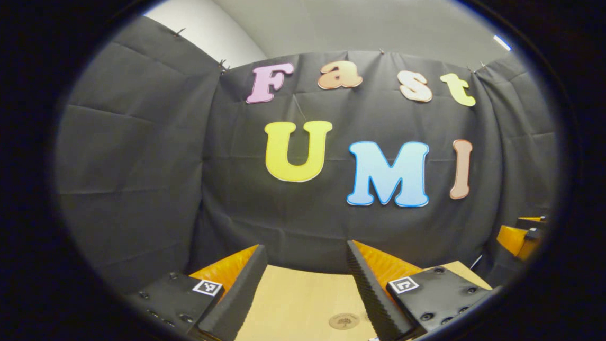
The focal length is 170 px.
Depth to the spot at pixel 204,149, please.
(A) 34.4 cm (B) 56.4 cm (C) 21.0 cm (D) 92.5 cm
(D)
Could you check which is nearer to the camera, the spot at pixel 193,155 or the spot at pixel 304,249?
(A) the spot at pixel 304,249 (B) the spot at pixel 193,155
(A)
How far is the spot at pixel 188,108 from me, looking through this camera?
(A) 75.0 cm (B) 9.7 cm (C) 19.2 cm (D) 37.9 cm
(A)
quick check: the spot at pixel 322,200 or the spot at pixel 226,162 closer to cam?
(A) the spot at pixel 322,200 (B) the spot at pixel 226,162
(A)
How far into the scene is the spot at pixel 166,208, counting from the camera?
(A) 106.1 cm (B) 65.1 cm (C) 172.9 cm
(B)
